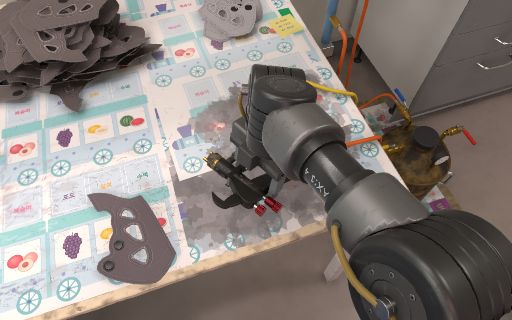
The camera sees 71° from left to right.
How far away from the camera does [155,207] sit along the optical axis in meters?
0.719

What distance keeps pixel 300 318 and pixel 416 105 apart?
1003 millimetres

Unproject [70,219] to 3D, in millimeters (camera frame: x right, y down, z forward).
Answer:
(-366, 117, 706)

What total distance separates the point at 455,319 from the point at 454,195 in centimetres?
152.9

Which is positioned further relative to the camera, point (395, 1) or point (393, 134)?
point (395, 1)

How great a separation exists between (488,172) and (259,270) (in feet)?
3.687

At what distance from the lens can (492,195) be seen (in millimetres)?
1557

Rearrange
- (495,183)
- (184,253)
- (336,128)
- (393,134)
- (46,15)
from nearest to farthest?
(336,128), (184,253), (46,15), (393,134), (495,183)

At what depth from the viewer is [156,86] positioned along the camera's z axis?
887 millimetres

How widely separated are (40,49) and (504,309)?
0.933 m

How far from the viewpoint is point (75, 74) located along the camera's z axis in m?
0.850

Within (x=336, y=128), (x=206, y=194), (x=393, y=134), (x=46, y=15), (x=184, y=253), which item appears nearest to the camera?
(x=336, y=128)

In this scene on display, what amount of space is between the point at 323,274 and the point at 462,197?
714 millimetres

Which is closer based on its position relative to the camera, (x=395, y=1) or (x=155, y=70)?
(x=155, y=70)

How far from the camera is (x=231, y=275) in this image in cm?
138.3

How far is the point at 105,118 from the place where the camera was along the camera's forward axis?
836 millimetres

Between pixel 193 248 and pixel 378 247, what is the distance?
0.475 m

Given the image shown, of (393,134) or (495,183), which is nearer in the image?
(393,134)

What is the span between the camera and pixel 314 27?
179.1 centimetres

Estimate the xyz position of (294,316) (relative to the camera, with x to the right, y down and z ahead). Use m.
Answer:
(0.141, 0.571, 1.307)

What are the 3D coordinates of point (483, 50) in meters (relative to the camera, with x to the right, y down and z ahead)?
(0.867, -0.417, 1.364)

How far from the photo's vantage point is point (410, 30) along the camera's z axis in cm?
143.0

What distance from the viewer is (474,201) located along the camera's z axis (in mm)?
1542
